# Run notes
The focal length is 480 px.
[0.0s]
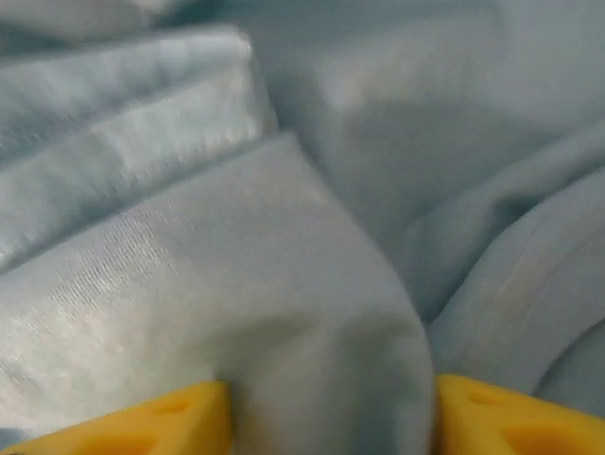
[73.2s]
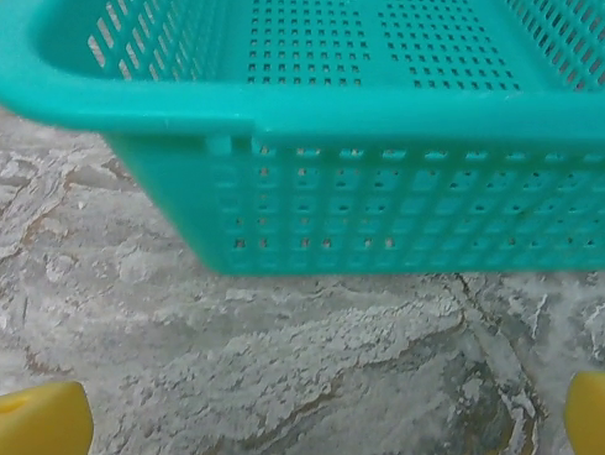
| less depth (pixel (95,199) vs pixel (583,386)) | pixel (583,386) |
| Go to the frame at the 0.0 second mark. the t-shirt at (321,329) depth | 8 cm |
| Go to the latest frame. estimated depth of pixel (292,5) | 35 cm |
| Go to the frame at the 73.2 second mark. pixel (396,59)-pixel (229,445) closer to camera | pixel (229,445) |
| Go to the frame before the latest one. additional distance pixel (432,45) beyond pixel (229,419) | 2 cm |
